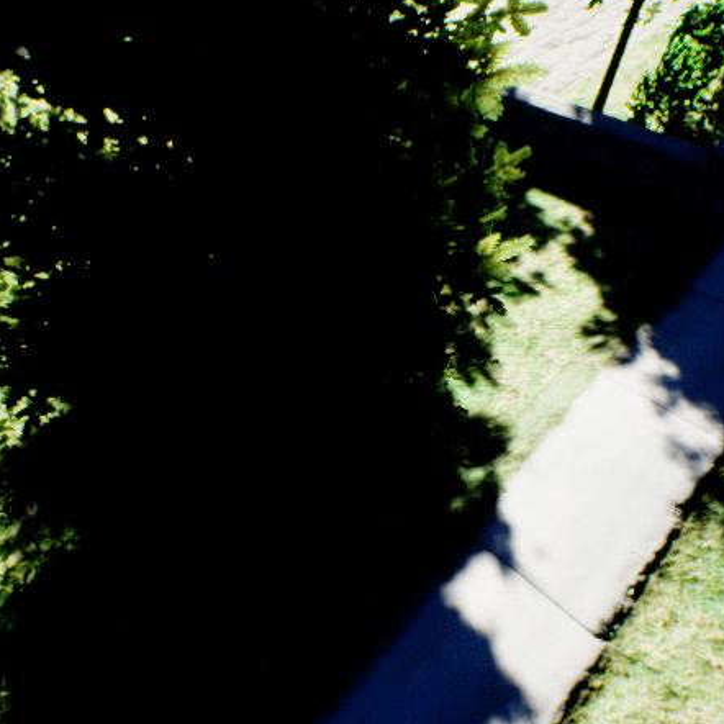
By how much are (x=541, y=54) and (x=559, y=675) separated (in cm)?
1056

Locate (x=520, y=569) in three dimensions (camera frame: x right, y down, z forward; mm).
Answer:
(1187, 1597, 4073)

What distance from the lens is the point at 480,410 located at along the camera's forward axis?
514cm

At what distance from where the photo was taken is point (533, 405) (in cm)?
516

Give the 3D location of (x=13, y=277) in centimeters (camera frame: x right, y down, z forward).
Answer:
(-425, -101, 605)

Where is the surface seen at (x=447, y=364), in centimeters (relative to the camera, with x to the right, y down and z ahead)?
(84, 4, 537)

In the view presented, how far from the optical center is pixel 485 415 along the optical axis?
510cm

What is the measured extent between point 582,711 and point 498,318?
368 cm

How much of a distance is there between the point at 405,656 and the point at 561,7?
43.7ft

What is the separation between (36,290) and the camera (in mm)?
4077

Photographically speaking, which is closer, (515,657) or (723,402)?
(515,657)

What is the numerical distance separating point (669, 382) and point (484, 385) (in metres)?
1.72

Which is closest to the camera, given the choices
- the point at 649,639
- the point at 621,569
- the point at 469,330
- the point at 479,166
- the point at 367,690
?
the point at 367,690

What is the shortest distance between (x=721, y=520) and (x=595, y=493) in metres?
0.94

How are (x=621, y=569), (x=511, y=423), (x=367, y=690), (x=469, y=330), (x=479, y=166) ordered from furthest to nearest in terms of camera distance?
(x=469, y=330) → (x=511, y=423) → (x=479, y=166) → (x=621, y=569) → (x=367, y=690)

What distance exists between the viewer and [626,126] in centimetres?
698

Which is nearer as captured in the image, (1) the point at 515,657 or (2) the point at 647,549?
(1) the point at 515,657

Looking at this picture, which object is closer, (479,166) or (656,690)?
(656,690)

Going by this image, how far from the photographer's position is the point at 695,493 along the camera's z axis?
457cm

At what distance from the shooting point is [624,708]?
352 cm

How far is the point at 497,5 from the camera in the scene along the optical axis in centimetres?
1207

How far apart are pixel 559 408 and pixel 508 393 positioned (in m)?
0.47

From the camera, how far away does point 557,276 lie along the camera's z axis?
6420mm
